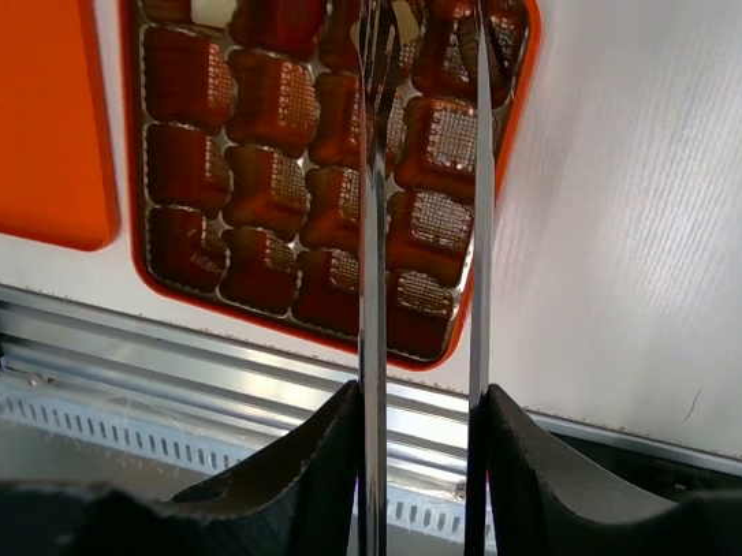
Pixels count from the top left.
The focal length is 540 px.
**Q: lateral offset of the orange lid from the end effector's fingertips.**
Left 9.4in

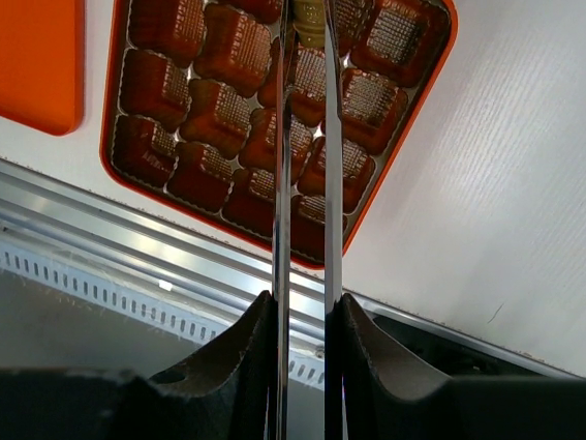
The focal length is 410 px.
**Q: lateral offset of the orange lid from the end effector's fingertips.**
Left 8.3in

